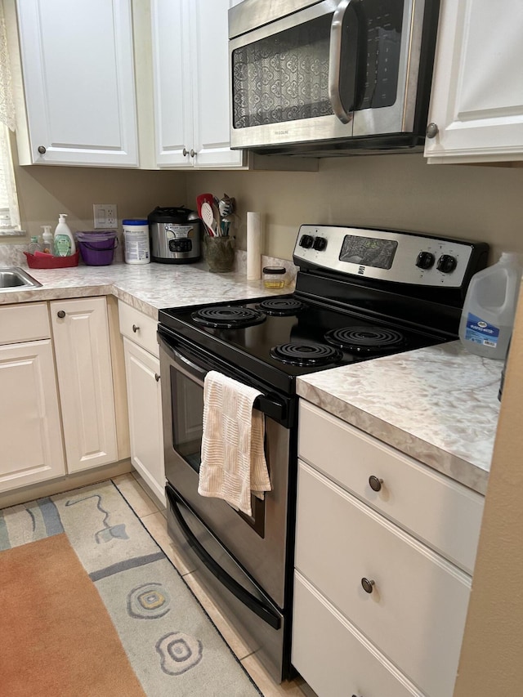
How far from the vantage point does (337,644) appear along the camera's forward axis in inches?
44.5

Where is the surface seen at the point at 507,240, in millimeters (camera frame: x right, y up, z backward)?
(629, 275, -1313)

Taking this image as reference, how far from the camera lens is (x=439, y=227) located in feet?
4.87

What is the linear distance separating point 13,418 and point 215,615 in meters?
1.08

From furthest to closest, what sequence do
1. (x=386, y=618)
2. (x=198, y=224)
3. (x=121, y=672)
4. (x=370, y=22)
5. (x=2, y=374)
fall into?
(x=198, y=224), (x=2, y=374), (x=121, y=672), (x=370, y=22), (x=386, y=618)

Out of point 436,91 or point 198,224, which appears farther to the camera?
point 198,224

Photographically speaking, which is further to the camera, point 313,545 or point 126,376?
point 126,376

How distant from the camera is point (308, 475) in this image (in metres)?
1.13

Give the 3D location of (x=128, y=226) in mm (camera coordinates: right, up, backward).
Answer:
(-659, 604, -2553)

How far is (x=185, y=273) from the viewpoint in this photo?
2.38 metres

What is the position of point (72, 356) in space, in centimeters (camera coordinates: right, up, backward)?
(-77, -3, -209)

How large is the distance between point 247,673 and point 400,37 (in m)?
1.63

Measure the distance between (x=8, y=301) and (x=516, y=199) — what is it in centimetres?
169

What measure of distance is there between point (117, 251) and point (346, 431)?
206cm

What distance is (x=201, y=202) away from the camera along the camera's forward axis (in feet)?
7.74

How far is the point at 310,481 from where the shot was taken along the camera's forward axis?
1.12 meters

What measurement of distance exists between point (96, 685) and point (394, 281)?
140cm

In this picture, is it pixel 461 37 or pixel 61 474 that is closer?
pixel 461 37

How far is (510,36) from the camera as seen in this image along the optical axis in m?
0.92

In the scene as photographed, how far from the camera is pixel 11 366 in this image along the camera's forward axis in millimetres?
1977

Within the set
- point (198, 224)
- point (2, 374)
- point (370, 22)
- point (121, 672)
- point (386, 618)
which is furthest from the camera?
point (198, 224)

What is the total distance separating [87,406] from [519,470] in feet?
6.21

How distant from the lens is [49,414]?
6.90 ft
